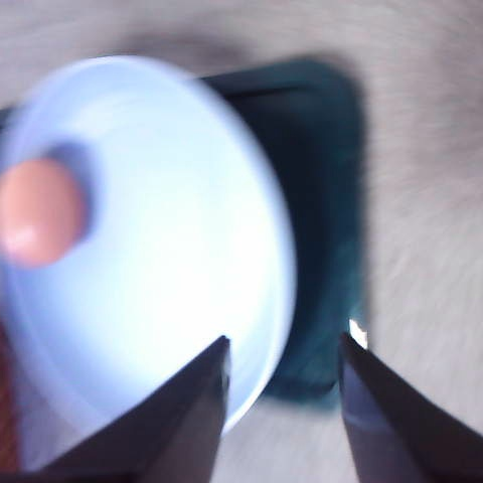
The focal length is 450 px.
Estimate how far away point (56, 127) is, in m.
0.26
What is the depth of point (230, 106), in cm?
22.4
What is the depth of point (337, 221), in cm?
20.6
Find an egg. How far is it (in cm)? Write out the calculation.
Location: (35, 206)
Edge pixels: (11, 167), (57, 259)
Apparent size = √((57 − 11)² + (259 − 167)²) = 103 px
Real size ≈ 5.5 cm
Depth = focal length × real size ÷ apparent size = 450 × 5.5 ÷ 103 = 24.0 cm
